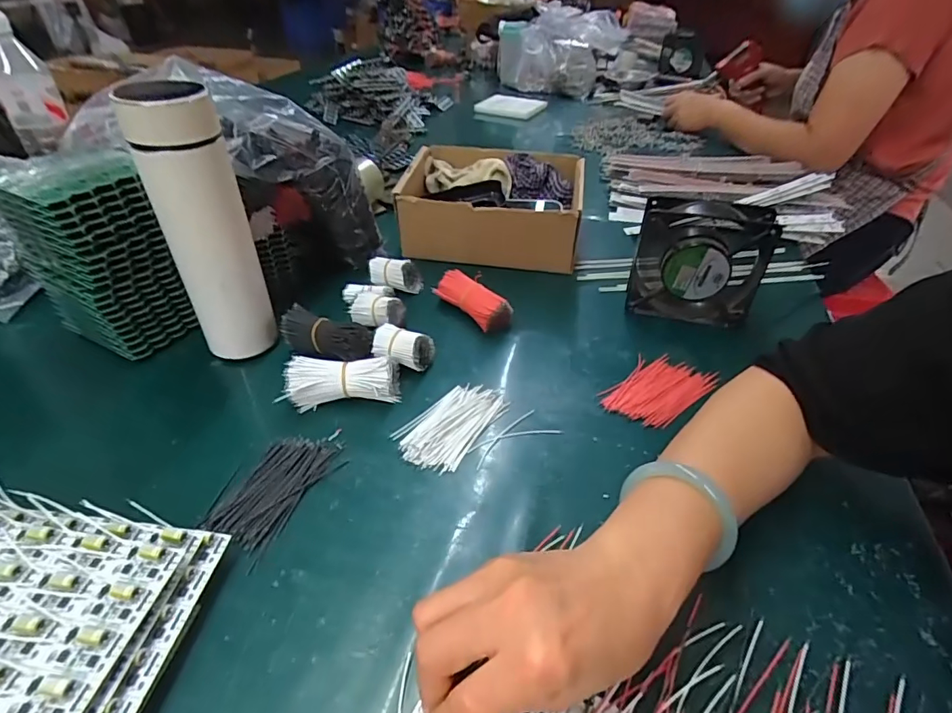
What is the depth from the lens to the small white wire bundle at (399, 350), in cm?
46.2
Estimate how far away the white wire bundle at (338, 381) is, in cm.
42.7
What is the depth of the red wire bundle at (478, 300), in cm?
52.3
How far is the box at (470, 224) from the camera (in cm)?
62.5
